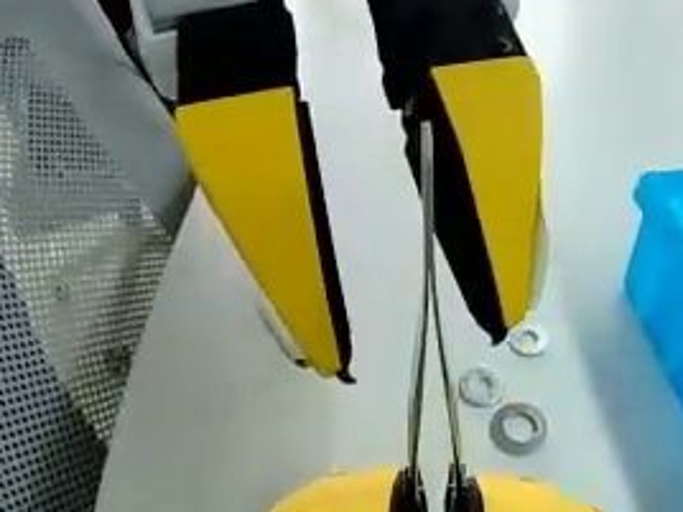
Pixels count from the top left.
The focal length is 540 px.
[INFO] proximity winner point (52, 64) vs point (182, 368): Point (182, 368)
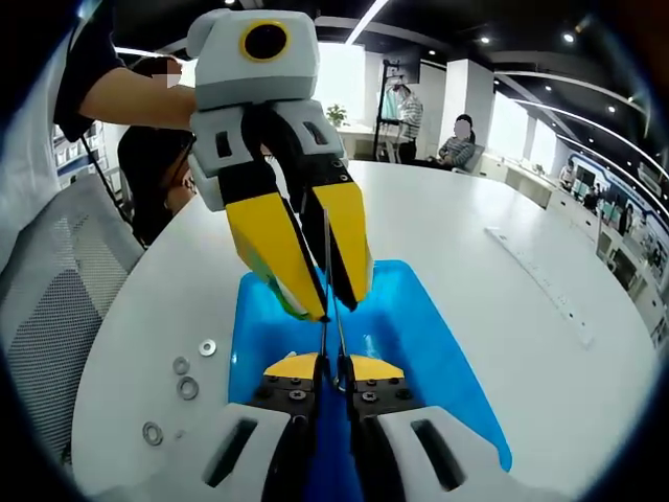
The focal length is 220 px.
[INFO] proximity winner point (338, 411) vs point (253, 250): Point (253, 250)
